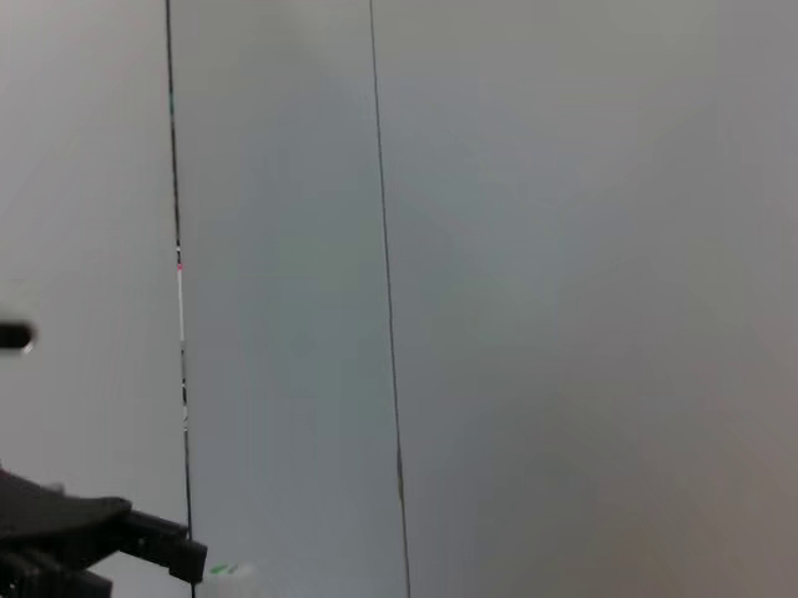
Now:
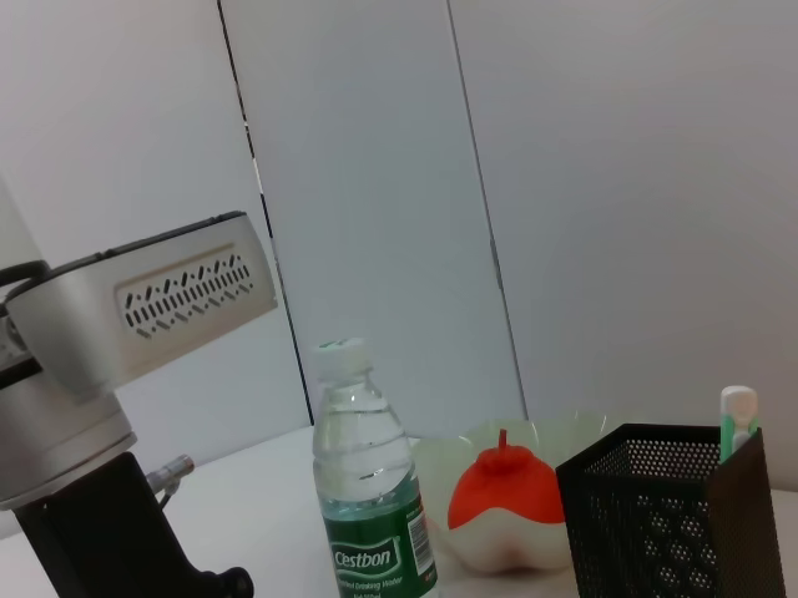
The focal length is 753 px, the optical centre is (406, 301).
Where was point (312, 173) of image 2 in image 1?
[237, 353]
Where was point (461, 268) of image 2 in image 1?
[367, 473]
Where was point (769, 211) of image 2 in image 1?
[644, 478]
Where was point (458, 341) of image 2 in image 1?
[354, 546]
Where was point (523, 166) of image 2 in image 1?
[434, 390]
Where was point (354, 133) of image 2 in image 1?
[283, 326]
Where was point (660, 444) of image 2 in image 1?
out of view
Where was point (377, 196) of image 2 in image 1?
[296, 387]
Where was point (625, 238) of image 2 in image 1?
[519, 476]
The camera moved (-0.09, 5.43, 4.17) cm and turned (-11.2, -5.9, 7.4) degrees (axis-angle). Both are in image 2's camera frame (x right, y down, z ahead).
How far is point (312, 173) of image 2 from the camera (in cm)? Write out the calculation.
Same point in image 1: (237, 353)
Lens distortion: small
Corrected for the turn = (237, 353) rotated by (11.2, 5.9, -7.4) degrees = (315, 222)
Shift in y = 222 − 173 = 49 px
Pixels from centre = 222 − 301 = -79 px
Depth = (focal length × move down − pixels from centre × move ahead) ÷ shift = (753 × 5.43 − (-79) × 4.17) ÷ 49 = (4088.79 − (-329.43)) ÷ 49 = 4418.22 ÷ 49 = 90.2 cm
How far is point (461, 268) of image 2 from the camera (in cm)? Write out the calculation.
Same point in image 1: (367, 473)
Lens distortion: small
Corrected for the turn = (367, 473) rotated by (11.2, 5.9, -7.4) degrees = (457, 322)
Shift in y = 322 − 268 = 54 px
Pixels from centre = 322 − 301 = 21 px
Depth = (focal length × move down − pixels from centre × move ahead) ÷ shift = (753 × 5.43 − 21 × 4.17) ÷ 54 = (4088.79 − 87.57) ÷ 54 = 4001.22 ÷ 54 = 74.1 cm
